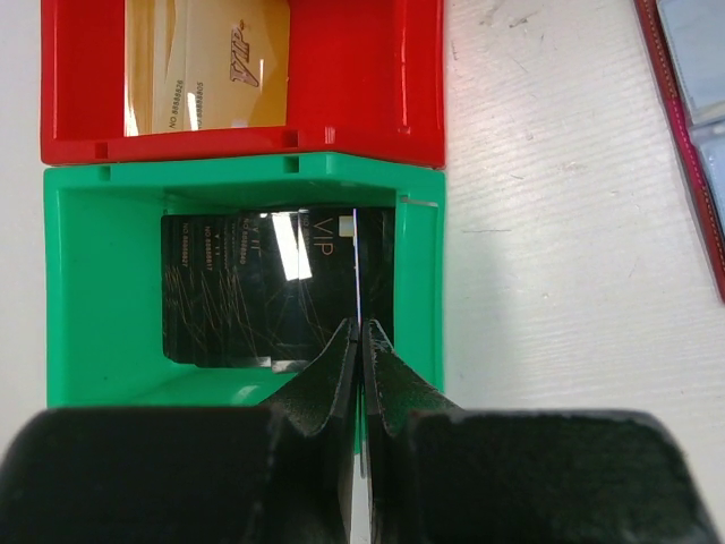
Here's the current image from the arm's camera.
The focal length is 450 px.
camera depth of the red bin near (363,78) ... 242 millimeters
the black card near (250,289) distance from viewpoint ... 245 millimeters
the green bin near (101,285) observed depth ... 223 millimeters
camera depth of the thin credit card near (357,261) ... 234 millimeters
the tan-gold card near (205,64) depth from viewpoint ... 230 millimeters
